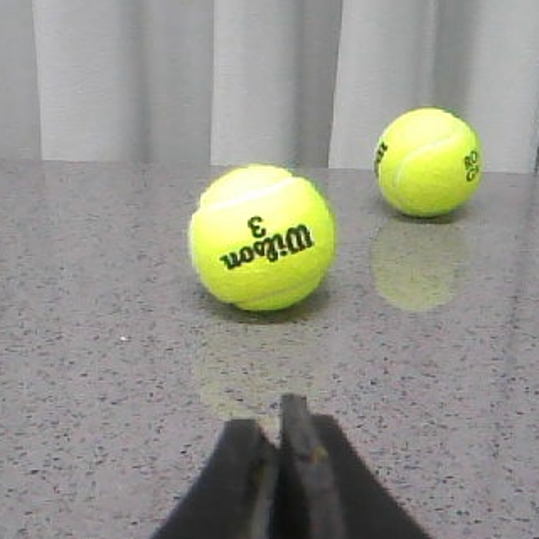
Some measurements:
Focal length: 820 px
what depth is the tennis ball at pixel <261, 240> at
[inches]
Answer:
Depth: 14.5 inches.
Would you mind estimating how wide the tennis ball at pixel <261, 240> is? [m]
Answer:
I'd say 0.070 meters.
